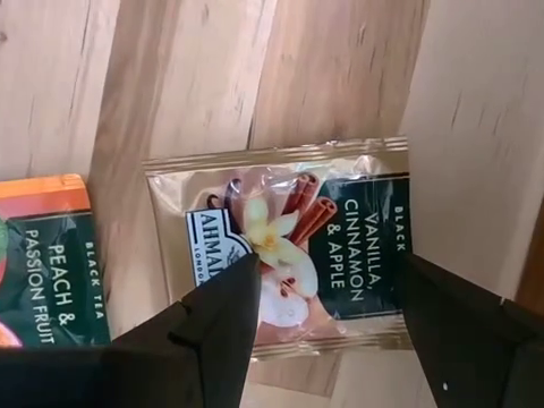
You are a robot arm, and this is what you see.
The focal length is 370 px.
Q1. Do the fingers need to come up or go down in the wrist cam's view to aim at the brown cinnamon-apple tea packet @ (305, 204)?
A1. up

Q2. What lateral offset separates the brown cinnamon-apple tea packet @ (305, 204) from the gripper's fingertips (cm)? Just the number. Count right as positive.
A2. -0.9

